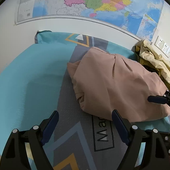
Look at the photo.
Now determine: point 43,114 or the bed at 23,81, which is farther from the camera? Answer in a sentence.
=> In terms of distance to the camera, between point 43,114 and the bed at 23,81 the larger belongs to the bed at 23,81.
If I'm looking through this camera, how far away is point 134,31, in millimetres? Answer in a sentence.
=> From the lens, point 134,31 is about 331 millimetres away.
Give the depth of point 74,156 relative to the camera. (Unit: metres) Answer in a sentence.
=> From the lens, point 74,156 is about 0.090 metres away.
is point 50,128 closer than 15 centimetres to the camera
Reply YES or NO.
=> YES
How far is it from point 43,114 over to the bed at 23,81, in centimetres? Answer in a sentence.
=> The estimated distance from the bed at 23,81 to point 43,114 is 11.1 centimetres.
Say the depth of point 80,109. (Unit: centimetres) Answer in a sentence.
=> The estimated depth of point 80,109 from the camera is 15.1 centimetres.
